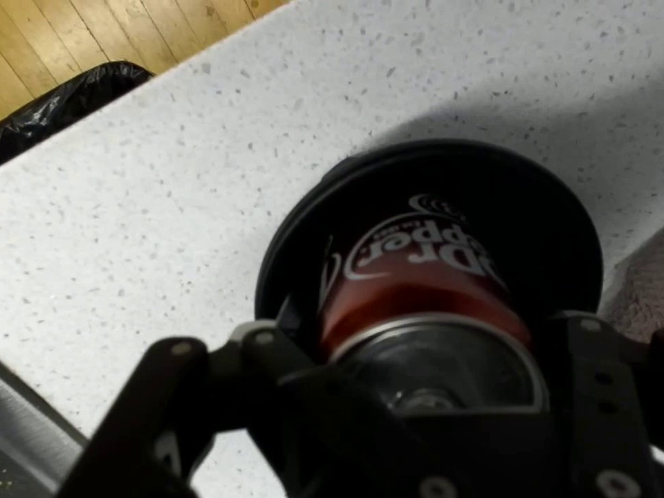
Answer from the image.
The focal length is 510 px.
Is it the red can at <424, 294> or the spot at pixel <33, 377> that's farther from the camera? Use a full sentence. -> Of the red can at <424, 294> and the spot at pixel <33, 377>, the camera is farther from the spot at pixel <33, 377>.
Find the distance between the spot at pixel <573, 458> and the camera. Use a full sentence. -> In this image, the depth of the spot at pixel <573, 458> is roughly 77mm.
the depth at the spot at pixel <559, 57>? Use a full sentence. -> Measured from the camera, the spot at pixel <559, 57> is 202mm away.
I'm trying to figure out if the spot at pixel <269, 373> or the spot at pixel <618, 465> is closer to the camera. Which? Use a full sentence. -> Between the spot at pixel <269, 373> and the spot at pixel <618, 465>, the one closer to the camera is the spot at pixel <618, 465>.
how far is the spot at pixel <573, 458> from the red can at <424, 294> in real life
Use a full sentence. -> The actual distance between the red can at <424, 294> and the spot at pixel <573, 458> is close to 58mm.
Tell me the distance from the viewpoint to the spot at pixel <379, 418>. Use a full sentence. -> As far as I can tell, the spot at pixel <379, 418> is 88mm from the camera.
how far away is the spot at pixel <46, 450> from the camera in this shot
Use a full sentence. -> The camera's distance to the spot at pixel <46, 450> comes out to 280mm.
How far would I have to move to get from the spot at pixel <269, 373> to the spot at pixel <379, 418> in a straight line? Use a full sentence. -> Going straight from the spot at pixel <269, 373> to the spot at pixel <379, 418> covers 29mm.
